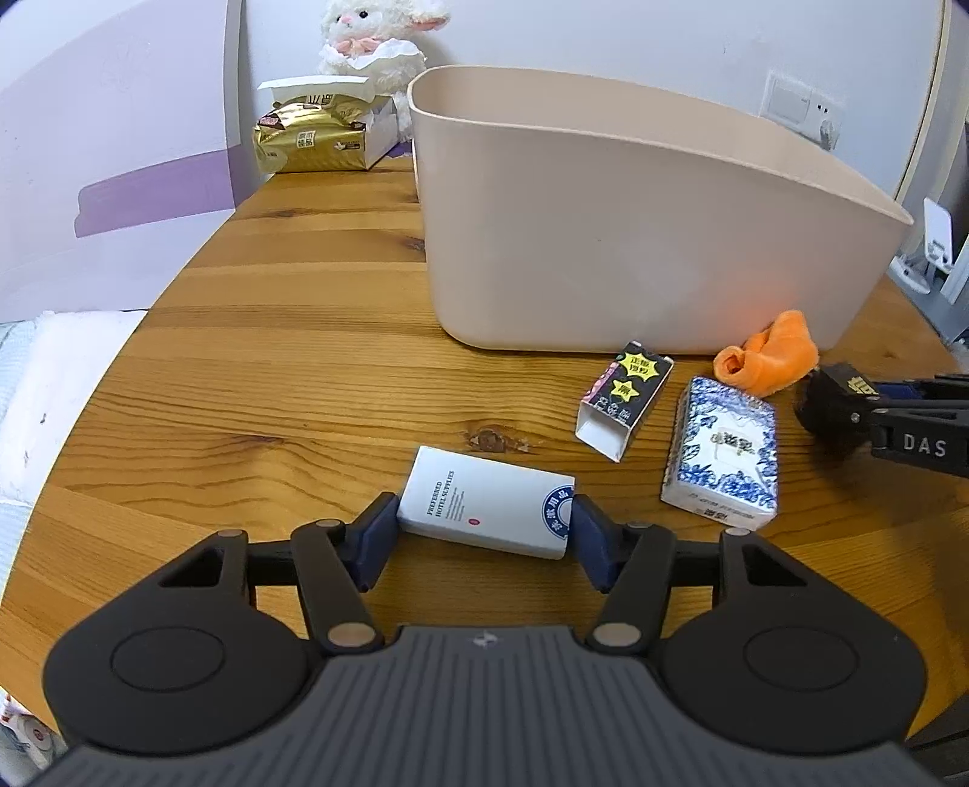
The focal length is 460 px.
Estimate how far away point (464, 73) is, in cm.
25.7
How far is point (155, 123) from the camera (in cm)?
42.4
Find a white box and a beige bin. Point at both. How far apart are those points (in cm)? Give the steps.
White box: pixel (459, 498), depth ≈ 15.5 cm
Beige bin: pixel (593, 214), depth ≈ 16.1 cm
Gap across the image ≈ 11.6 cm
Depth gap = 16.1 − 15.5 = 0.6 cm
Total distance = √(gap across the image² + depth gap²) = √(11.6² + 0.6²) = 11.6 cm
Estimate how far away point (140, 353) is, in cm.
22.0
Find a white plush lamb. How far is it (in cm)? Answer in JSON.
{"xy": [364, 34], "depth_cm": 37.9}
